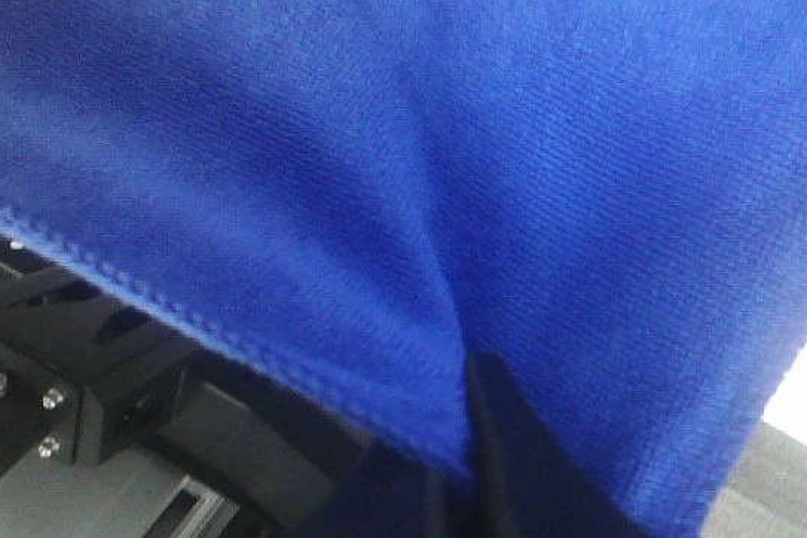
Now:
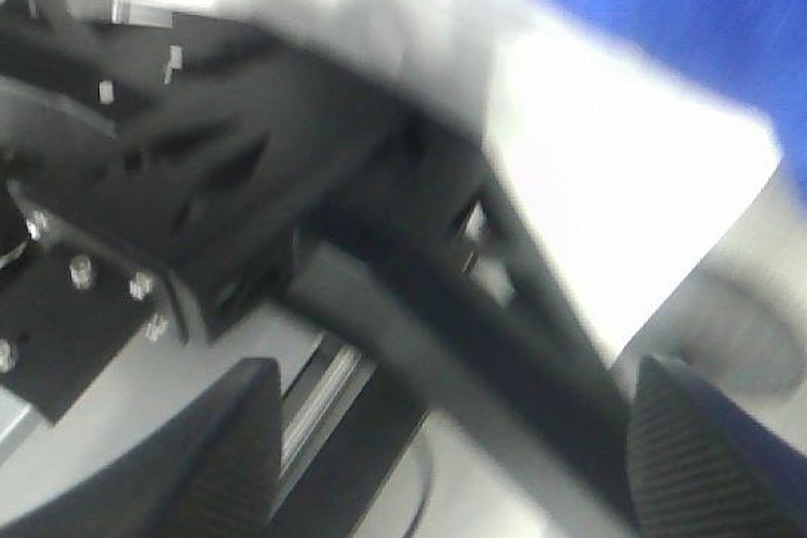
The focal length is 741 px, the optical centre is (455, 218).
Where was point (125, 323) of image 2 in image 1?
[23, 440]
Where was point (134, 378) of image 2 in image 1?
out of view
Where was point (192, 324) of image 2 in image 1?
[87, 441]
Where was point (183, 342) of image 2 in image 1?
[72, 460]
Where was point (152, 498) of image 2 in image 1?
on the gripper
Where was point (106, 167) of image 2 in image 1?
[26, 300]
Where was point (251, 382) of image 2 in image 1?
on the gripper
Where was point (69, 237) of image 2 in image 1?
out of view
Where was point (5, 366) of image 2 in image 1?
out of view
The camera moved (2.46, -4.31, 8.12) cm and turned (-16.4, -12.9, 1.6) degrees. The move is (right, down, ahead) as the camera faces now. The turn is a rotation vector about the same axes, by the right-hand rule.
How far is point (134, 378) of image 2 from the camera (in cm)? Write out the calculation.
Same point in image 1: out of view, so can't triangulate
Depth by eye ~ 41.4 cm
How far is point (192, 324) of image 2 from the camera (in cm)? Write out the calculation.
Same point in image 1: (87, 441)
Lens distortion: small
Without the rotation = (87, 441) rotated by (16.4, 12.9, -1.6) degrees = (291, 220)
Parallax in y = 220 - 324 = -104 px
Pixels from centre = 220 - 218 = 2 px
Depth = (focal length * move down - pixels from centre * move ahead) / parallax = (741 * (-4.31) - 2 * 8.12) / (-104) = (-3193.71 - 16.24) / (-104) = -3209.95 / (-104) = 30.9 cm
